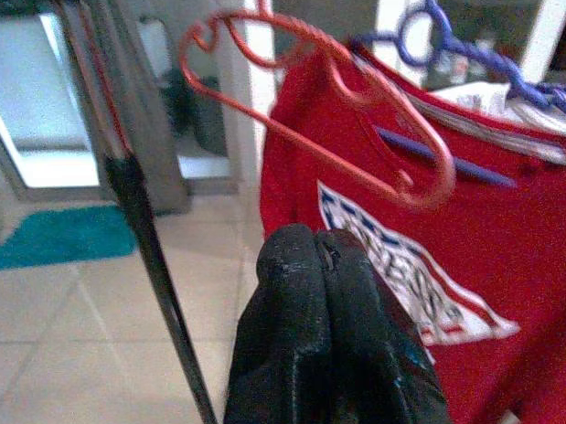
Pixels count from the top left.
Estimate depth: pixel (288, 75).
14.0 inches
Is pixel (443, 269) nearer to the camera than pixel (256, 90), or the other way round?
pixel (443, 269)
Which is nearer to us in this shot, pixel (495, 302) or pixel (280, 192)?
pixel (495, 302)
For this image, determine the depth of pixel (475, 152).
10.6 inches
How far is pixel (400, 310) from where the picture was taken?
2.6 inches
